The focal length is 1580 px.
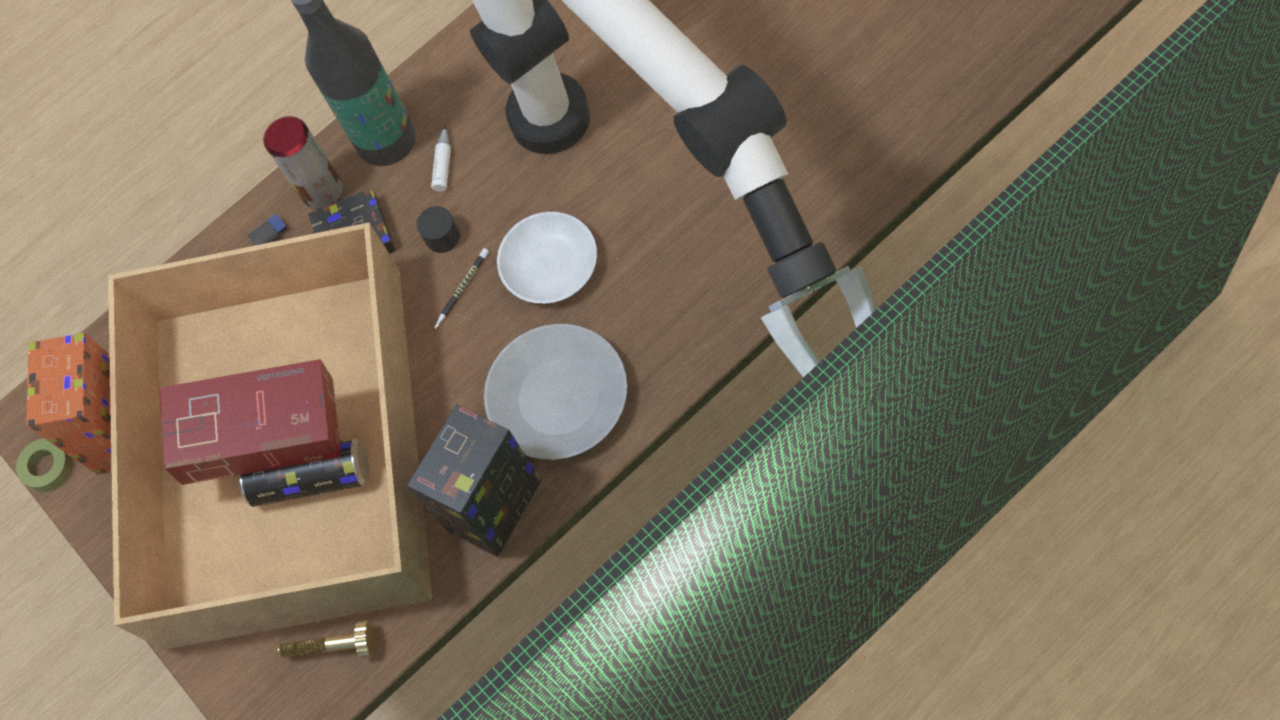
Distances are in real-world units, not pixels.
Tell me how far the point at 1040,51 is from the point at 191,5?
5.910 ft

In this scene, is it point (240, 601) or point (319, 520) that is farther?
point (319, 520)

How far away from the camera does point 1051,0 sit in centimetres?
186.0

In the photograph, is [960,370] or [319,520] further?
[319,520]

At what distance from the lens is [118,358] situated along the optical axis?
172.3 cm

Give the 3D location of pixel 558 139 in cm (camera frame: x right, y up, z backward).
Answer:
(-9.5, 25.8, -184.5)

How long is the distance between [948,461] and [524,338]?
0.54m

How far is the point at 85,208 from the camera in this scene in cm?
287.3

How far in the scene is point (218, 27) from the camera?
2.99m

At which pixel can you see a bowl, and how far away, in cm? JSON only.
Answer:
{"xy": [546, 257], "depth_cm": 181.9}

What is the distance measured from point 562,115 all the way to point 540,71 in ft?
0.34

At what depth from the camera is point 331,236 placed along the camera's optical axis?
5.702 ft

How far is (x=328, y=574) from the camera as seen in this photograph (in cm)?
171.0

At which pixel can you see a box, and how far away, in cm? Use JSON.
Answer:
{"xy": [475, 480], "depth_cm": 155.3}

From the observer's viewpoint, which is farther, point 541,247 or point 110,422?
point 541,247

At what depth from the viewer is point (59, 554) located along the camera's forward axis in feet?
8.59

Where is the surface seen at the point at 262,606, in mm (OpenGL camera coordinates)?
(-387, -252, -1615)

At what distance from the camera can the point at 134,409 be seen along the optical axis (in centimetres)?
174.0

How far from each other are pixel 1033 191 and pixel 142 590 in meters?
1.00
